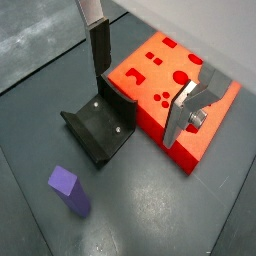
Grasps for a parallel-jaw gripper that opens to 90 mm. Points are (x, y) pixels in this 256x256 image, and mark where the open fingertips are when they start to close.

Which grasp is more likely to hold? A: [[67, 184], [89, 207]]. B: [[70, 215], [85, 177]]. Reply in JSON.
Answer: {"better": "B", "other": "finger_hits_object"}

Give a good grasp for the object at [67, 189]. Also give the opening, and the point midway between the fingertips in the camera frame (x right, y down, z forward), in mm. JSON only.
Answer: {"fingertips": [[60, 210], [77, 172]], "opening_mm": 44, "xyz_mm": [-79, 66, 220]}

